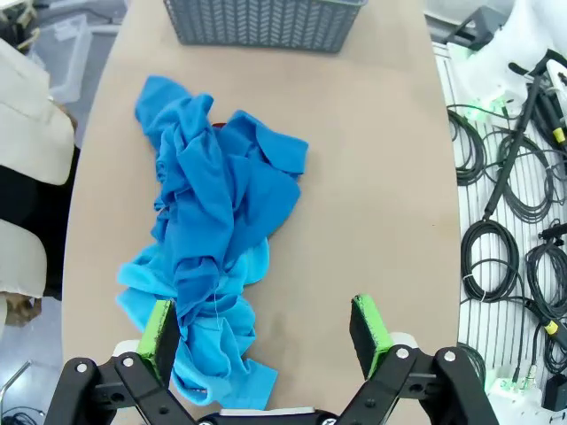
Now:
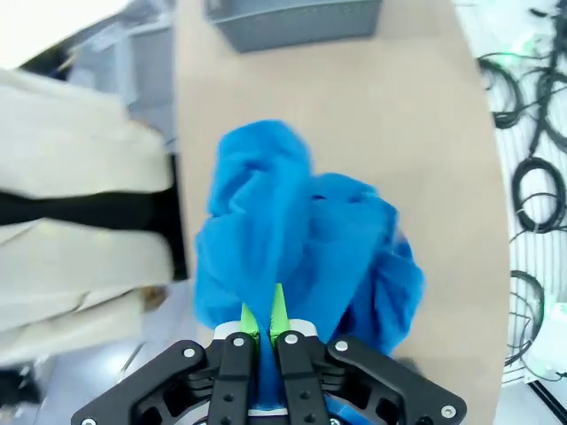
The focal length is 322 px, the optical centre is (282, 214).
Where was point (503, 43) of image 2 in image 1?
[472, 97]
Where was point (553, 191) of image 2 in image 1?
[504, 258]
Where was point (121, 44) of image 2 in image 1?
[81, 39]
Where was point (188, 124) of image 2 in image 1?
[104, 111]
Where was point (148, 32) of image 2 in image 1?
[111, 33]
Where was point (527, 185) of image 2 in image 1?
[478, 249]
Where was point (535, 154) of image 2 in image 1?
[490, 217]
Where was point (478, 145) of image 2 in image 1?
[436, 193]
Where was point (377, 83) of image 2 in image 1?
[331, 105]
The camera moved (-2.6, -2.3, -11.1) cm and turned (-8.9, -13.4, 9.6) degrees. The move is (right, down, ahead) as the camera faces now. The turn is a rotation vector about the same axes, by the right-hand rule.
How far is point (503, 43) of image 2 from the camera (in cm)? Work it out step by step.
Match in image 1: (472, 97)
Lens distortion: too large to triangulate
Estimated depth ≈ 59.5 cm
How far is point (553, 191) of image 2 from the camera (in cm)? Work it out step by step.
Match in image 1: (504, 258)
Lens distortion: too large to triangulate
Estimated depth ≈ 58.0 cm
